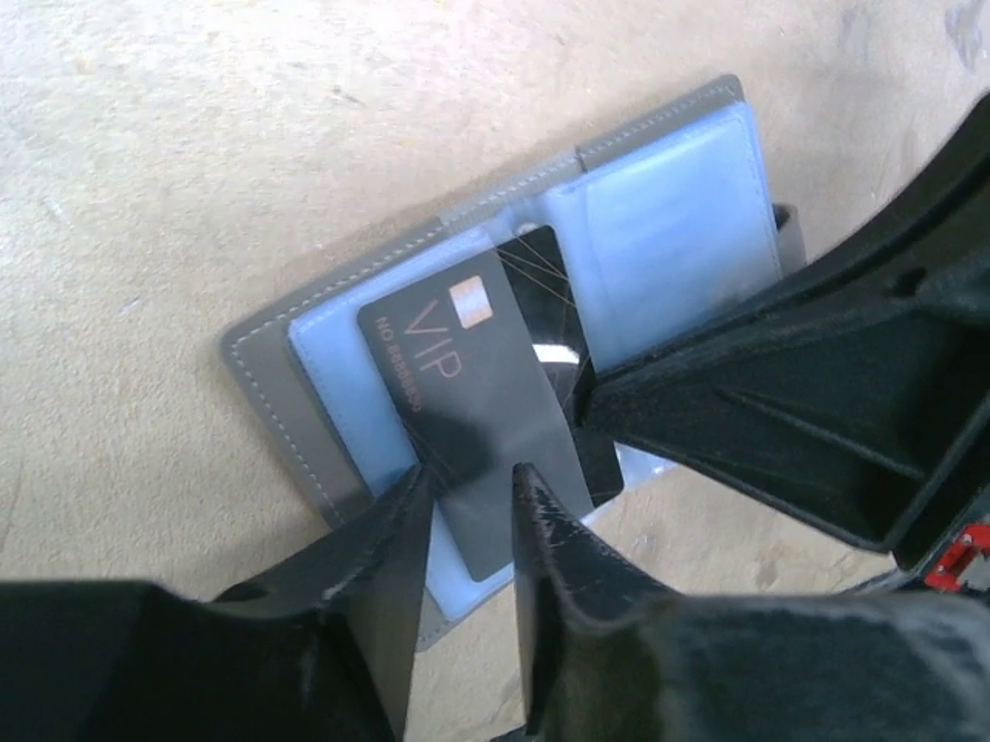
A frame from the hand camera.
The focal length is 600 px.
The dark credit card at (449, 339) is how far from the camera, in cm? No need to be exact. Tell me briefly.
Answer: Somewhere near 14 centimeters.
aim check on the dark credit card at (449, 339), tolerance 4.1 centimeters
Answer yes or no.
Answer: Yes
